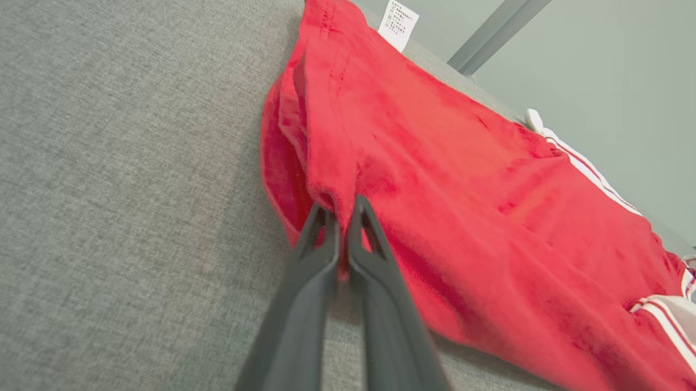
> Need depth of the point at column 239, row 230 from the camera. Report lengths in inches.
5.2 in.
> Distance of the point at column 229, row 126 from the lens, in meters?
0.152 m.
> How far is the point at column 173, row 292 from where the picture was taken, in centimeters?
11.1 cm.
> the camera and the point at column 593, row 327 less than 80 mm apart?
No.
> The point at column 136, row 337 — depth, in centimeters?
10.1 cm.
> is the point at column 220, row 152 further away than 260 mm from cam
No.
